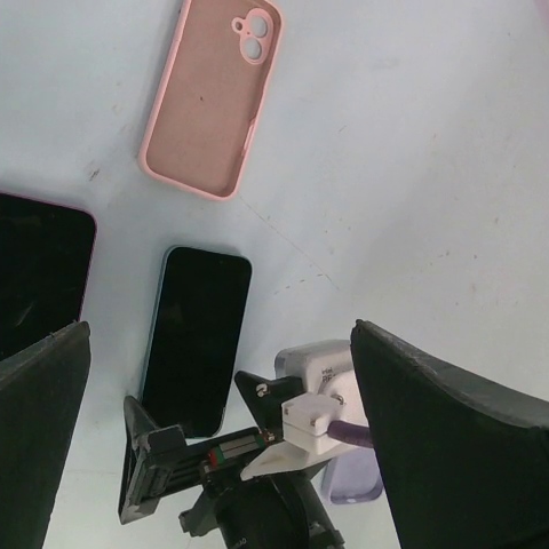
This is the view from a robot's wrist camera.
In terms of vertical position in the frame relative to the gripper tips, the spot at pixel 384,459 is further down.
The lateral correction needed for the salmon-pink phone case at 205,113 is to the left.
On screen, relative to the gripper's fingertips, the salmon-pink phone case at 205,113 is higher.
